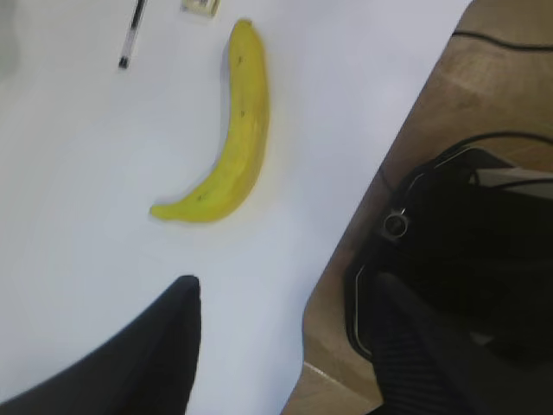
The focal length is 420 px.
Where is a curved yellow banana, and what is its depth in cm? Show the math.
Location: (227, 186)
Edges: (191, 221), (264, 61)
Apparent size = √((264 - 191)² + (221 - 61)²) = 176 px
Physical size ≈ 15.7 cm
Depth = focal length · physical size / apparent size = 420 · 15.7 / 176 = 37.5 cm
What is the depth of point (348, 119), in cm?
39.2
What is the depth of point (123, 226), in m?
0.408
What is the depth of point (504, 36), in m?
1.075
